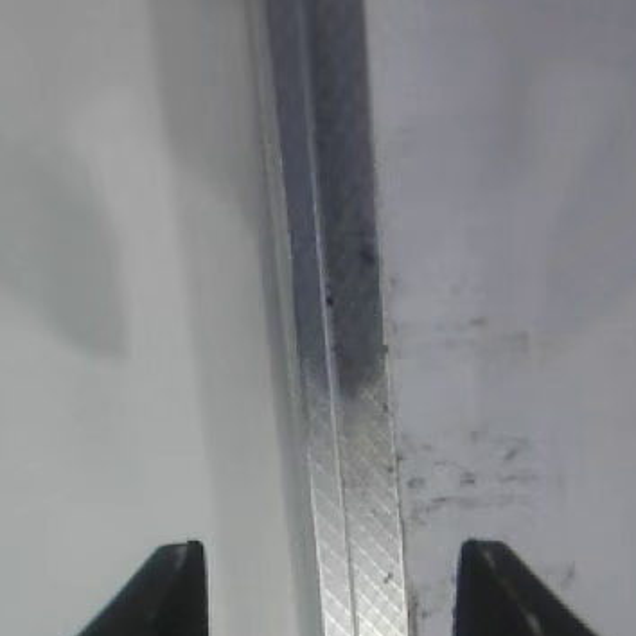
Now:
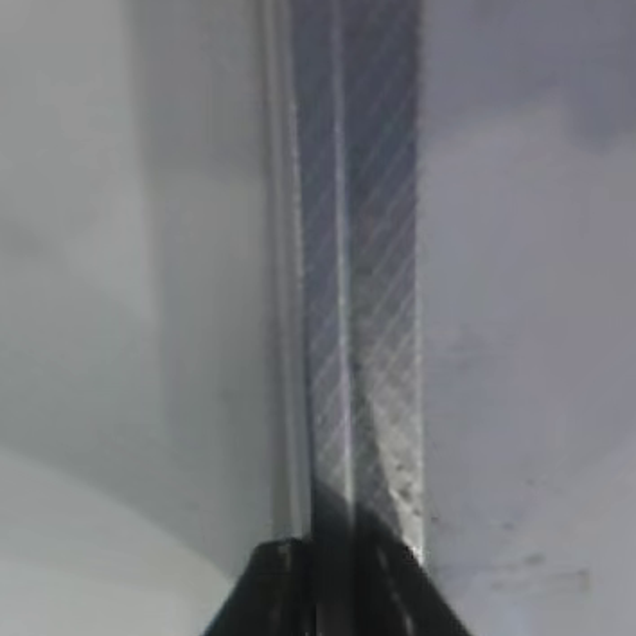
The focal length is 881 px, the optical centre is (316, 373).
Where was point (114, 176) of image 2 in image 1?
out of view
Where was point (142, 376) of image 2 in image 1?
[156, 166]
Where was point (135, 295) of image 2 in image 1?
[149, 97]
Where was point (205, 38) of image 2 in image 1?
out of view
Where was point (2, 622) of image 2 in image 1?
[49, 374]
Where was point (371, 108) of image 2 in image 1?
out of view
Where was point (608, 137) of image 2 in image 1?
out of view
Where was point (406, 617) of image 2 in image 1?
on the gripper
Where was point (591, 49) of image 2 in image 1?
out of view
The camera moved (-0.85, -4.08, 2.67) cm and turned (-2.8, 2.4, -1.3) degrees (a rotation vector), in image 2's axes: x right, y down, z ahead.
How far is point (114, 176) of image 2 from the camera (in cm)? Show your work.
Match in image 1: out of view, so can't triangulate
Depth by eye: about 10.3 cm
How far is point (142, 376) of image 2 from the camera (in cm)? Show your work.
Match in image 1: (156, 166)
Lens distortion: small
Without the rotation = (156, 166) rotated by (2.8, -2.4, 1.3) degrees = (121, 114)
Disparity in y = 114 - 376 = -262 px
Pixels from centre = 114 - 373 = -259 px
Depth = (focal length * move down - pixels from centre * move ahead) / disparity = (881 * (-4.08) - (-259) * 2.67) / (-262) = (-3594.48 - (-691.53)) / (-262) = -2902.95 / (-262) = 11.1 cm
